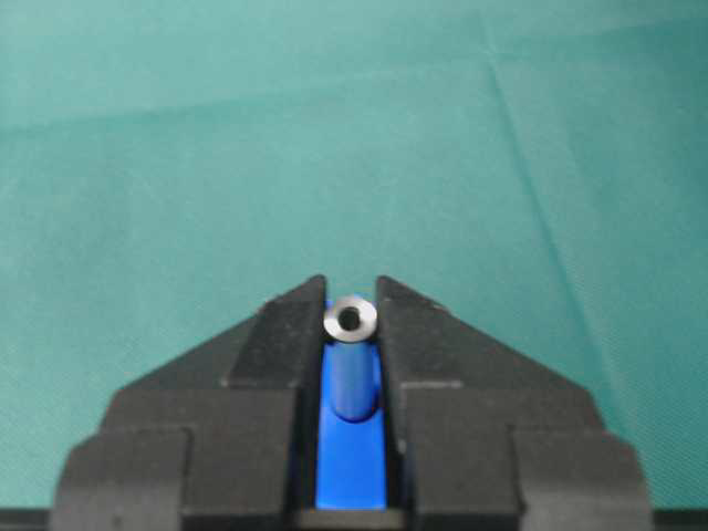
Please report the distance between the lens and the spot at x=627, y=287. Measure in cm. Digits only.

26

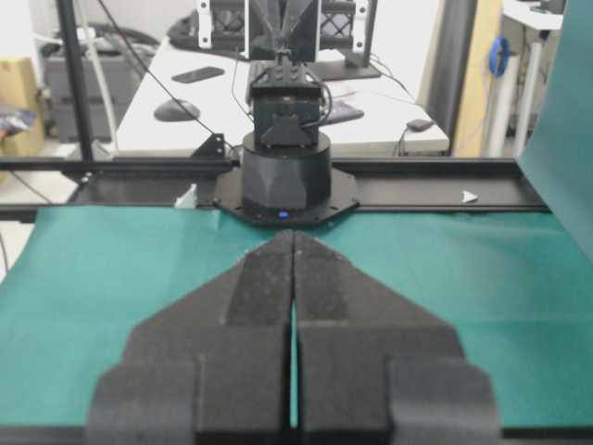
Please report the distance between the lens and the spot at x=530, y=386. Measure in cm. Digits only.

54

